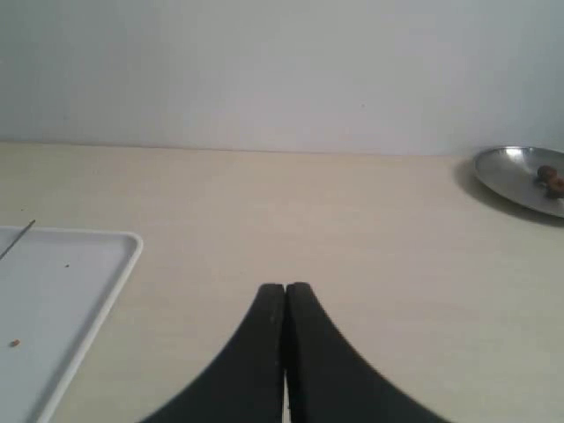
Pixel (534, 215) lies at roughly 53.8 cm from the camera.
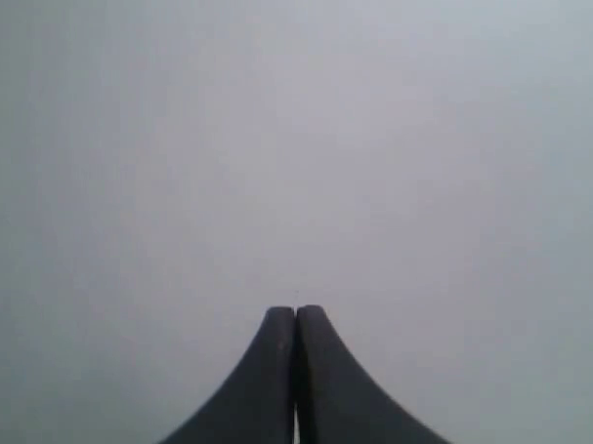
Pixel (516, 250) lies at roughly 44.0 cm from the camera.
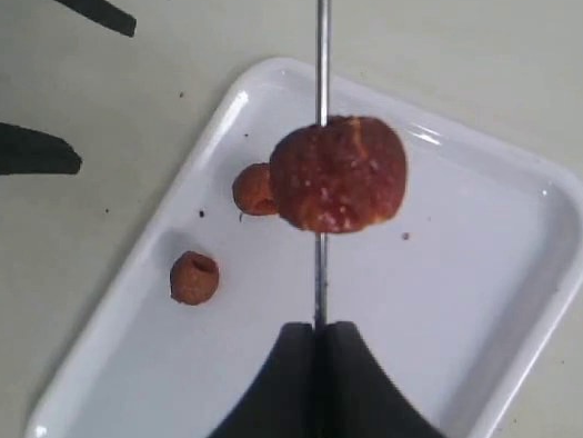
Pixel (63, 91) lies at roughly 37.7 cm from the camera.
